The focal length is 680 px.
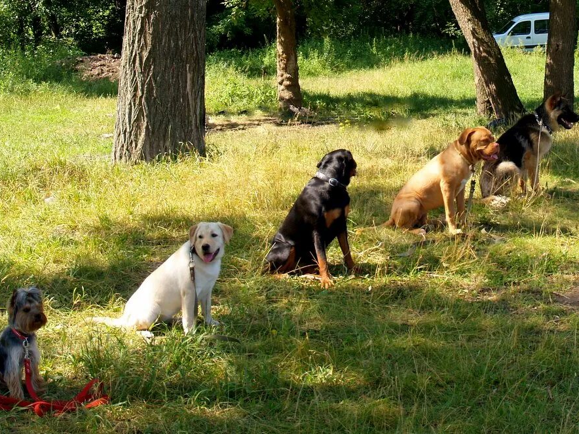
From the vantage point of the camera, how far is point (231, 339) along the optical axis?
16.6ft

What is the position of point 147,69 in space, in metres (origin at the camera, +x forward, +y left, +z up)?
(9.74, 2.03, 2.11)

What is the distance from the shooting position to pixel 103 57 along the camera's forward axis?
24608 millimetres

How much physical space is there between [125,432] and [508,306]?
3431mm

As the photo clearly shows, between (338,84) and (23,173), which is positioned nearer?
(23,173)

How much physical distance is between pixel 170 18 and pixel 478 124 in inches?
259

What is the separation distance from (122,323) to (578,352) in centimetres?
331

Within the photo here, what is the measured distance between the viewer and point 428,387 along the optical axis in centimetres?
440

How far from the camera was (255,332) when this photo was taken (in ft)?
17.3

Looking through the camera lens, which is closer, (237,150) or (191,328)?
(191,328)

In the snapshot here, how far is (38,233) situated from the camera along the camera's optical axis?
724 centimetres

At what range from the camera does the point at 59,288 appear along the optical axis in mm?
5999

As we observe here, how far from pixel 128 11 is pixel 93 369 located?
6.80 metres

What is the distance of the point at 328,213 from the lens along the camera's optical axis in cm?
617

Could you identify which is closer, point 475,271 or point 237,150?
point 475,271

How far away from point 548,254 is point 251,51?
79.0ft

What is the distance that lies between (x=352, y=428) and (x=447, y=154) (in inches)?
169

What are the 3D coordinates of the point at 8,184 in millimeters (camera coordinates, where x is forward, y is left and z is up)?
(8675, 3601, 419)

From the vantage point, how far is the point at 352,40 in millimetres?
29464

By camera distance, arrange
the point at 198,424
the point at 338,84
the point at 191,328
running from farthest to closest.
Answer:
the point at 338,84
the point at 191,328
the point at 198,424

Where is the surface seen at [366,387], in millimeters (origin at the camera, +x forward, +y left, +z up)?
(4437, -500, -1111)

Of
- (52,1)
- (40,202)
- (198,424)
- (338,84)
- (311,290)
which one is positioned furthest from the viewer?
(52,1)

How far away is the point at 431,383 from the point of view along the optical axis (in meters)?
4.45
